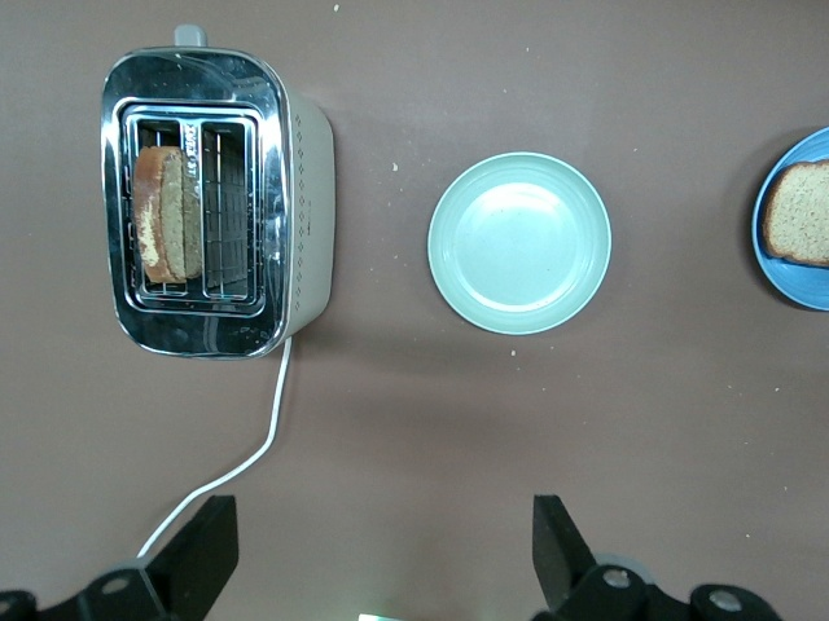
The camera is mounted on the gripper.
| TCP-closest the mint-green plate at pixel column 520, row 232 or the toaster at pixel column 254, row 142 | the toaster |
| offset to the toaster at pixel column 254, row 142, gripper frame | left by 11.8 cm, up by 17.7 cm, forward by 24.1 cm |
